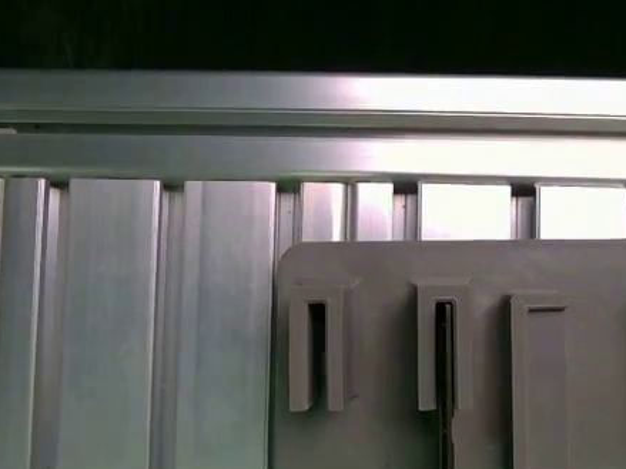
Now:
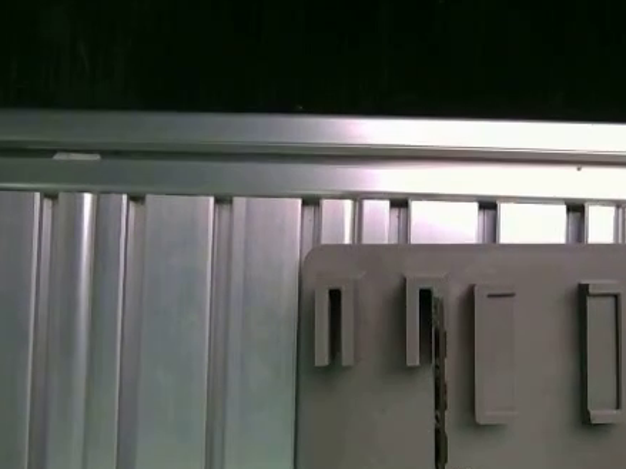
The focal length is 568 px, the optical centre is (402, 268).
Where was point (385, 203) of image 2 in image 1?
[388, 187]
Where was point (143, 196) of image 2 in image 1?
[67, 180]
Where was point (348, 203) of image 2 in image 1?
[338, 187]
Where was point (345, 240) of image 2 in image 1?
[334, 236]
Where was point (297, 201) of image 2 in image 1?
[270, 186]
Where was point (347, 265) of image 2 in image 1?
[336, 270]
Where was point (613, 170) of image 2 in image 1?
out of view
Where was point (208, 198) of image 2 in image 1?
[153, 183]
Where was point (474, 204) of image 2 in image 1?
[505, 188]
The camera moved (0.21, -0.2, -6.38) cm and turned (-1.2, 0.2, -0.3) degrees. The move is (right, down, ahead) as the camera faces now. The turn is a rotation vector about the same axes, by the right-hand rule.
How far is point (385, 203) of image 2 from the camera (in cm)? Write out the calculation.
In image 1: (388, 187)
Lens distortion: small
Corrected for the turn = (388, 187) rotated by (1.2, -0.2, 0.3) degrees = (386, 175)
Shift in y = 175 − 203 = -28 px
Pixels from centre = 175 − 268 = -93 px
Depth = (focal length × move down − pixels from centre × move ahead) ÷ shift = (568 × (-0.2) − (-93) × (-6.38)) ÷ (-28) = (-113.6 − 593.34) ÷ (-28) = -706.94 ÷ (-28) = 25.2 cm
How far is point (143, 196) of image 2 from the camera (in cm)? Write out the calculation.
In image 1: (67, 180)
Lens distortion: small
Corrected for the turn = (67, 180) rotated by (1.2, -0.2, 0.3) degrees = (64, 166)
Shift in x = 64 − 143 = -79 px
Pixels from centre = 64 − 402 = -338 px
Depth = (focal length × move right − pixels from centre × move ahead) ÷ shift = (568 × 0.21 − (-338) × (-6.38)) ÷ (-79) = (119.28 − 2156.44) ÷ (-79) = -2037.16 ÷ (-79) = 25.8 cm
